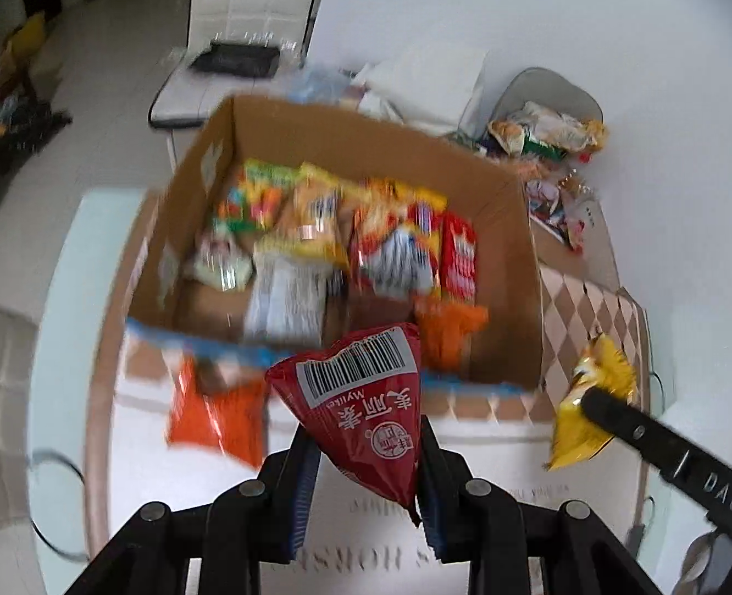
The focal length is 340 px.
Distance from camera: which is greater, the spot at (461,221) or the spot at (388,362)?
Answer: spot at (461,221)
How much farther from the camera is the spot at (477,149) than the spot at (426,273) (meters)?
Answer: 0.569
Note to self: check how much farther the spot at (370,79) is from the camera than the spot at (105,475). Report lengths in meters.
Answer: 0.547
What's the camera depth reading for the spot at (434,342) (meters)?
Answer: 0.312
